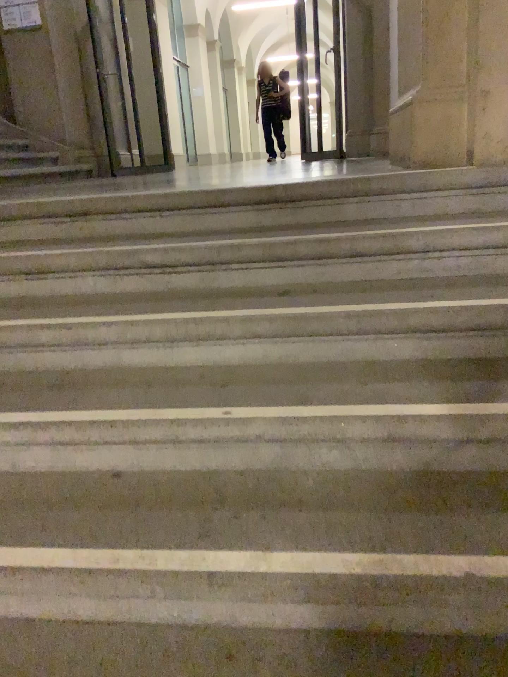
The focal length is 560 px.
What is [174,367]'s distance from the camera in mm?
1616

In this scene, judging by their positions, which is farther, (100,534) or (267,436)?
(267,436)

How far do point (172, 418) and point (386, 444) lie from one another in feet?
1.67

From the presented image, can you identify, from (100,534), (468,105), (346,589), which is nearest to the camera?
(346,589)

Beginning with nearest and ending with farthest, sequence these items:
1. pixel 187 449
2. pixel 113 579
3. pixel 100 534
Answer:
1. pixel 113 579
2. pixel 100 534
3. pixel 187 449

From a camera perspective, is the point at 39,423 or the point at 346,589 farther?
the point at 39,423

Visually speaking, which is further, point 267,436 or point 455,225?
point 455,225

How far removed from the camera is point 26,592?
3.85 ft

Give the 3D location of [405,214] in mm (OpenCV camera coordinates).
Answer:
(509, -391, 1884)

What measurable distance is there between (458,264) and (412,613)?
106 cm

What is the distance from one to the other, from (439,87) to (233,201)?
87 cm

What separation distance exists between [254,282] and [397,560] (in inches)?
40.1

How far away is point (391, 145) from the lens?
107 inches

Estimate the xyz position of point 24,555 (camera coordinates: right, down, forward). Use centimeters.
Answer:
(-45, 45, 112)

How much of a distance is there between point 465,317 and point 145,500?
955 mm

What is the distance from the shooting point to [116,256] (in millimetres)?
1941

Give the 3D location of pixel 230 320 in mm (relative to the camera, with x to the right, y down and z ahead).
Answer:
(-64, -31, 1591)

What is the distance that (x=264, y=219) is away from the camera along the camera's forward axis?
205 centimetres

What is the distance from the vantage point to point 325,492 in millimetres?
1258

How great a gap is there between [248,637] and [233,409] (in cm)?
48

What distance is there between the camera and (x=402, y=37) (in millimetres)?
2623

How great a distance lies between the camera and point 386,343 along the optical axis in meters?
1.56

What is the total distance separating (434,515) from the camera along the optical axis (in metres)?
1.15
